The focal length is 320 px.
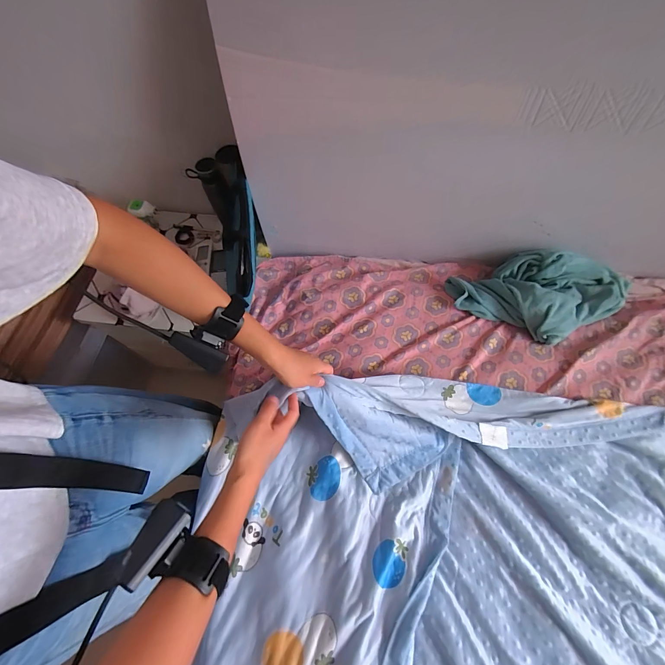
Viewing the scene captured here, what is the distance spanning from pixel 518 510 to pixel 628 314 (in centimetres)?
51.5

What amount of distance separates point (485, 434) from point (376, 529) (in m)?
0.26

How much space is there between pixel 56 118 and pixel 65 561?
3.407 feet

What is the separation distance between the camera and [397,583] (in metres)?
0.55

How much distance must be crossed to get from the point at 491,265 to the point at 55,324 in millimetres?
1191

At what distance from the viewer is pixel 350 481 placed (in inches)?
24.53

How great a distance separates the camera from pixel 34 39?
70.4cm

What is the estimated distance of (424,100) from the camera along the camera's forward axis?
0.60 meters

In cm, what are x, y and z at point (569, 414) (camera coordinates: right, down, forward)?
(46.1, 16.0, 63.1)

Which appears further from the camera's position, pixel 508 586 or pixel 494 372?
pixel 494 372

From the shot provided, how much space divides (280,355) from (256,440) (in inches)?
4.24

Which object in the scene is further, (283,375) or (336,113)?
(336,113)

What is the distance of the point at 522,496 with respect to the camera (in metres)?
0.61

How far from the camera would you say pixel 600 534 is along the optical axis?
0.56m

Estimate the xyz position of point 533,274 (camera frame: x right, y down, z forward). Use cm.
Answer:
(44.3, -12.8, 71.3)

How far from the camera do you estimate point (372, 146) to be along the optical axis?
0.70m

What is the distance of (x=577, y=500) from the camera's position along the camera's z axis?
22.92 inches

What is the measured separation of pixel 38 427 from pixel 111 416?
5.28 inches

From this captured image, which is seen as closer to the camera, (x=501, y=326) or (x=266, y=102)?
(x=266, y=102)

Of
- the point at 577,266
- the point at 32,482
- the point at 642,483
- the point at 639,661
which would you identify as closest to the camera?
the point at 32,482

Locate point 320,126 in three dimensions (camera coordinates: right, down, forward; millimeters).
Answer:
(-24, -419, 659)

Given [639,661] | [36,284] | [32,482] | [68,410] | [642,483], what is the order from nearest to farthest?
[36,284], [32,482], [68,410], [639,661], [642,483]

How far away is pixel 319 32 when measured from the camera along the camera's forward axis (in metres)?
0.69
